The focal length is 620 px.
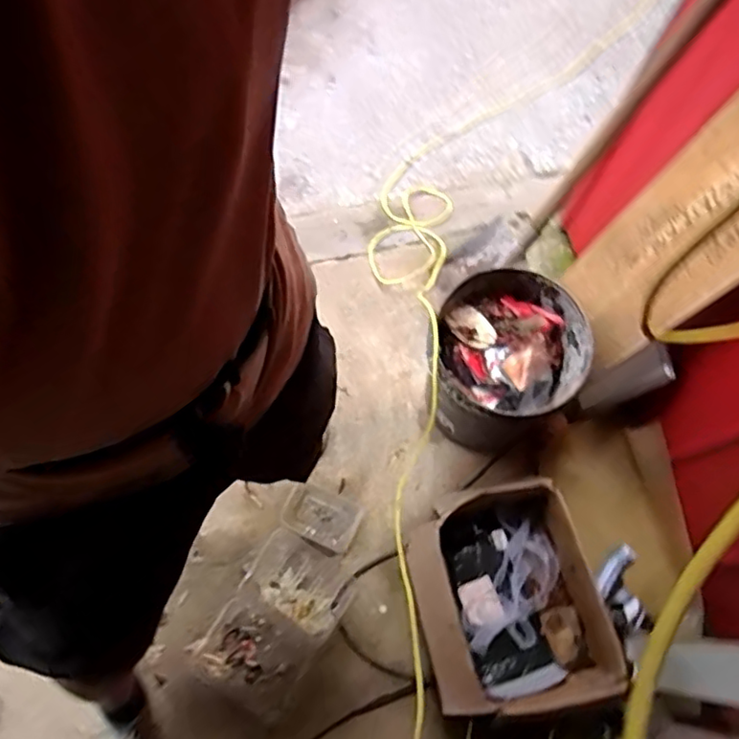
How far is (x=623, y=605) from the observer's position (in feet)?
4.29

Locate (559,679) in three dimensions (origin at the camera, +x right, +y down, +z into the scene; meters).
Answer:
(0.384, 0.627, 1.249)

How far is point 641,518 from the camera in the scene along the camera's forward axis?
4.394 feet

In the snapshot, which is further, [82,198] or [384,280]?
[384,280]

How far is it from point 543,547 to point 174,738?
844 mm

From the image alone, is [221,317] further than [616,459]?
No

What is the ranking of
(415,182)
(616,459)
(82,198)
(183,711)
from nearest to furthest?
(82,198) < (183,711) < (616,459) < (415,182)

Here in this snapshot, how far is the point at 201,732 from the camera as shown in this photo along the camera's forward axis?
4.080 feet

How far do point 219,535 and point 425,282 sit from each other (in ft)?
2.55

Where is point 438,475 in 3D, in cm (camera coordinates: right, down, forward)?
(16.0, 24.4, 142.3)

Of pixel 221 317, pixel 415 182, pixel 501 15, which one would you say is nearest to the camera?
pixel 221 317

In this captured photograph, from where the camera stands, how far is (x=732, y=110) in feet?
3.04

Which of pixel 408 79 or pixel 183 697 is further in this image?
pixel 408 79

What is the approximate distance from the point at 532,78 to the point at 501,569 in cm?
146.5

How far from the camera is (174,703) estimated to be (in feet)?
4.12

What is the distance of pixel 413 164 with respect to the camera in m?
1.78

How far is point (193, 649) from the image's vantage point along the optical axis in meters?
1.29

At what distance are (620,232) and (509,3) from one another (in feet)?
3.90

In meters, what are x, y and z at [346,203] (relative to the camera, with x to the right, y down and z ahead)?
(-0.065, -0.461, 1.714)

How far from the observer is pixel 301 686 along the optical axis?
1.28m

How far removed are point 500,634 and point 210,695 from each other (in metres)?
0.61

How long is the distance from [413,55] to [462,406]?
1303 millimetres

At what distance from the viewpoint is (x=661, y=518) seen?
1.32 metres
